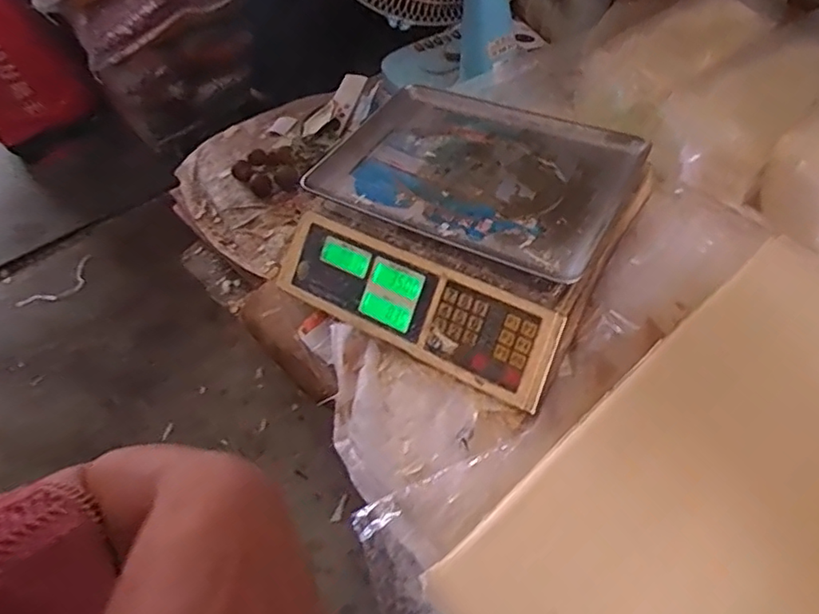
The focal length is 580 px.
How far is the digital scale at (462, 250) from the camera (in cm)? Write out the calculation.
Endpoints: (303, 176), (580, 317)
Physical span ≈ 35.6 cm
Span in pixels = √((580 - 303)² + (317 - 176)²) = 311 px
Distance from the camera = focal length × physical span / span in pixels = 580 × 35.6 / 311 = 66.4 cm
